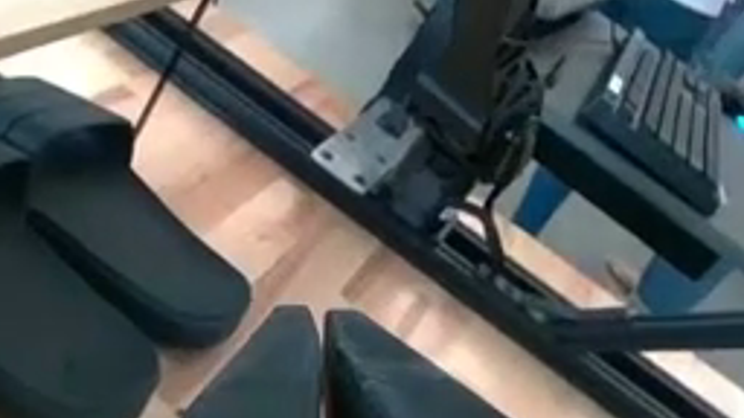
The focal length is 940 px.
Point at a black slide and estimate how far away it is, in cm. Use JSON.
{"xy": [106, 222], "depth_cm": 51.4}
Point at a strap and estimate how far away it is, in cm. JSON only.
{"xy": [62, 129], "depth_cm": 51.0}
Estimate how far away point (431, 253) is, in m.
0.69
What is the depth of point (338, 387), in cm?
8.8
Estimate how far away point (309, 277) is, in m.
0.62
